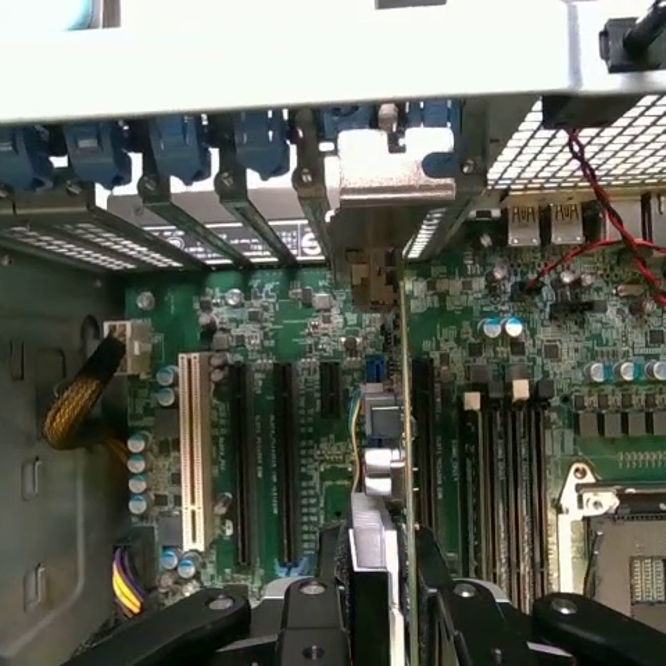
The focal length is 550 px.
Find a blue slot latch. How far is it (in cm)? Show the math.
Position in the image: (100, 154)
Edge pixels: (70, 160), (125, 151)
Apparent size = √((125 - 70)² + (160 - 151)²) = 56 px
Physical size ≈ 1.3 cm
Depth = focal length × physical size / apparent size = 550 × 1.3 / 56 = 12.8 cm
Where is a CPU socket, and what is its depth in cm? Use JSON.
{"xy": [645, 555], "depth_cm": 23.6}
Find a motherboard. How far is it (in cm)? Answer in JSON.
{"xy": [612, 346], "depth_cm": 24.1}
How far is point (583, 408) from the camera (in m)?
0.240
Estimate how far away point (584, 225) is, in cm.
23.3
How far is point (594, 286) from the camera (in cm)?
24.2
